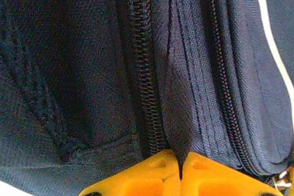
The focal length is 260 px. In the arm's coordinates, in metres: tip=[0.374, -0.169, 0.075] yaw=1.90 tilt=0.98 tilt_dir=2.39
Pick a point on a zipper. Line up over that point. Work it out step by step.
Zipper: at (143, 59)
Where the gripper would land: (179, 166)
Offset right in the picture: about -0.012 m
Offset up in the picture: about 0.039 m
Picture right, in the arm's axes = (cos(yaw), sin(yaw)) = (cos(1.90), sin(1.90)) = (-0.323, 0.946)
Picture up, in the arm's axes = (-sin(yaw), cos(yaw)) = (-0.946, -0.323)
Move = offset right * picture right + offset up * picture up = -0.012 * (-0.323, 0.946) + 0.039 * (-0.946, -0.323) = (-0.033, -0.024) m
New position = tip + move = (0.374, -0.169) + (-0.033, -0.024) = (0.341, -0.193) m
Length of the move = sqrt((-0.033)^2 + (-0.024)^2) = 0.041 m
Lined up already (within 0.02 m)? 0.041 >= 0.02, so no
